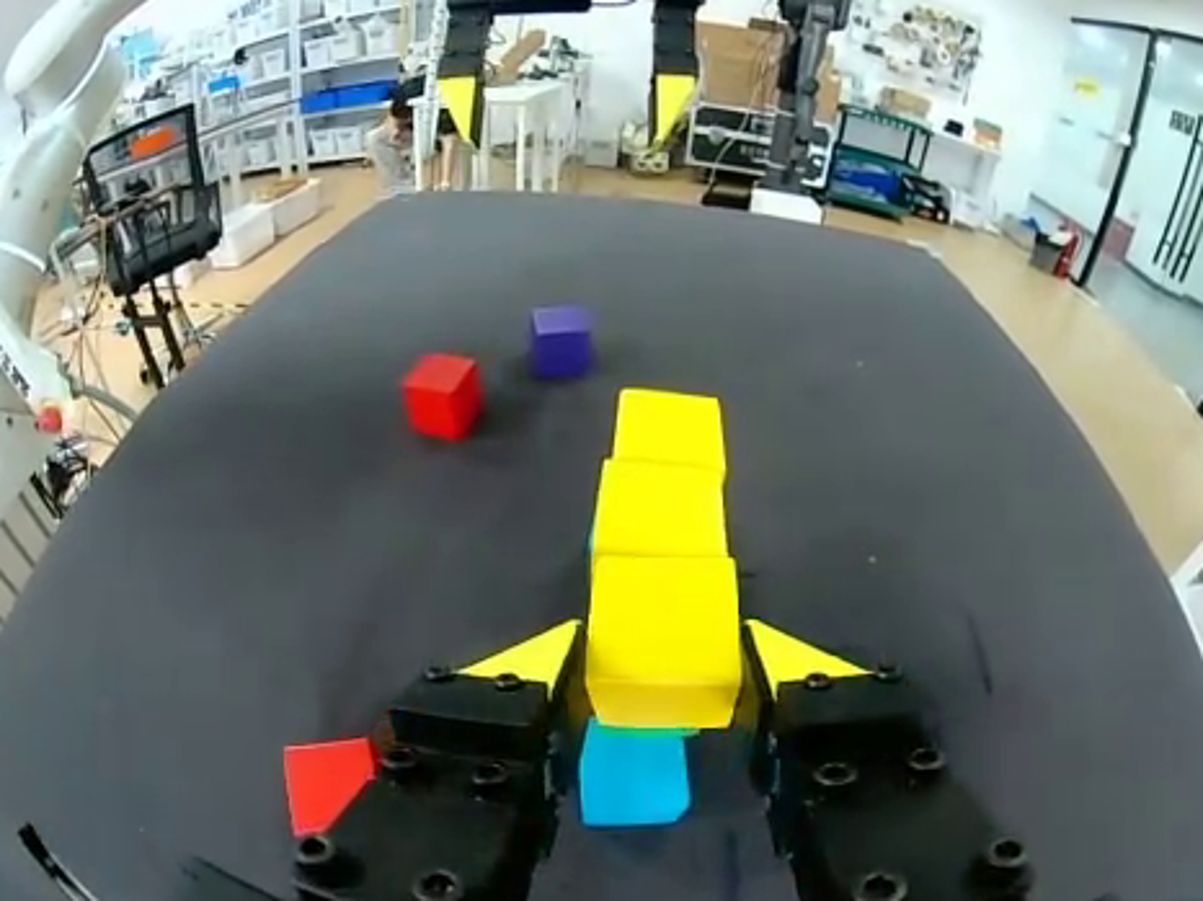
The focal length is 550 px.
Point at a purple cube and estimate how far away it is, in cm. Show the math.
Position in the image: (558, 331)
Opposite edges: (561, 308), (561, 378)
Apparent size = 378 - 308 = 70 px
Actual size: about 4.1 cm
Depth = focal length * actual size / apparent size = 550 * 4.1 / 70 = 32.2 cm
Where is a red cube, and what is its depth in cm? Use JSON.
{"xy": [445, 383], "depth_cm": 24.8}
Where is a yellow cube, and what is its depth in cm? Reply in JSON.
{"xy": [662, 628], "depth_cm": 10.0}
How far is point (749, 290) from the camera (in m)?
0.435
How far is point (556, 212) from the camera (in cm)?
53.0
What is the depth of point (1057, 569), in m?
0.240
